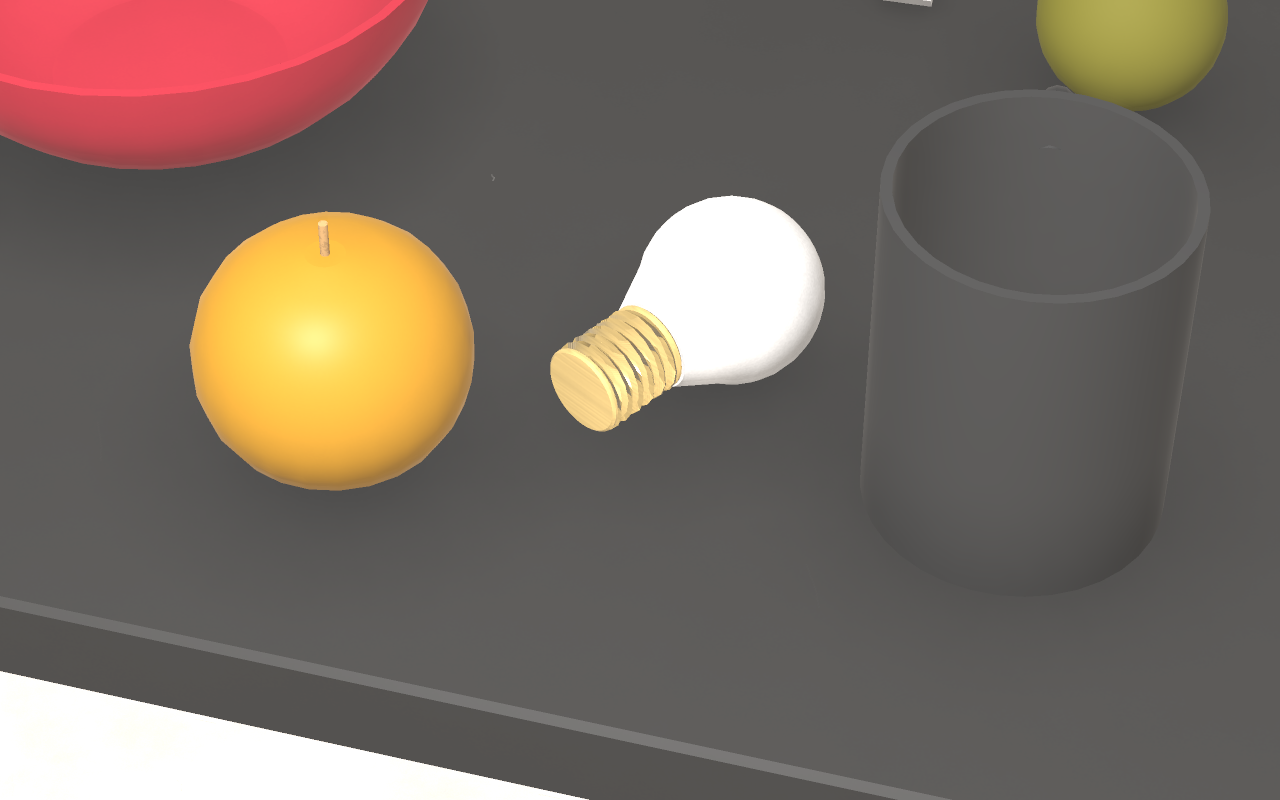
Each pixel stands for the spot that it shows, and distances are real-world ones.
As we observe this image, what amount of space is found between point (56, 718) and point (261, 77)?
3.307ft

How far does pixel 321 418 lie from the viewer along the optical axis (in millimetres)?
864

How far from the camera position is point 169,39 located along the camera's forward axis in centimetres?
104.2

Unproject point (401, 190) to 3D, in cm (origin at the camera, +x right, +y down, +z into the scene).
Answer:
(-7.0, -6.2, 99.7)

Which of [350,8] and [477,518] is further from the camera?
[350,8]

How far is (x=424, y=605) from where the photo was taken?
0.878 meters

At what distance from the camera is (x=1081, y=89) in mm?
1006

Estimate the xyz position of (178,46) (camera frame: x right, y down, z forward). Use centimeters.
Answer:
(-14.1, -10.8, 103.9)

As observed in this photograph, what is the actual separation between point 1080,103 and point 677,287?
0.388ft

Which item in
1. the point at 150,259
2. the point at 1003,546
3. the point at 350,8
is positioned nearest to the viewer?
the point at 1003,546

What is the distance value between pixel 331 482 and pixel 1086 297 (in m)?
0.205

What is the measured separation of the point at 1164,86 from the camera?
997 millimetres

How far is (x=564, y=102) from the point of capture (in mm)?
1027

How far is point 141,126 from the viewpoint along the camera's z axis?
939mm

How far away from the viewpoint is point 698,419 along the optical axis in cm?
92.8

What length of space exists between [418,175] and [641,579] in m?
0.176

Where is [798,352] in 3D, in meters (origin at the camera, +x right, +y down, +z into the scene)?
(0.043, -0.013, 0.922)

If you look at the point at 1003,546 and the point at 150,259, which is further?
the point at 150,259

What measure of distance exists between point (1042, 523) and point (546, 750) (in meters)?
0.138

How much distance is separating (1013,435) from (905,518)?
0.168 feet

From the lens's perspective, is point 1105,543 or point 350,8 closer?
point 1105,543

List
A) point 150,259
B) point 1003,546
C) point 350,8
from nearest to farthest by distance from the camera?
point 1003,546
point 150,259
point 350,8

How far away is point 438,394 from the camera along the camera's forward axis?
0.876 m
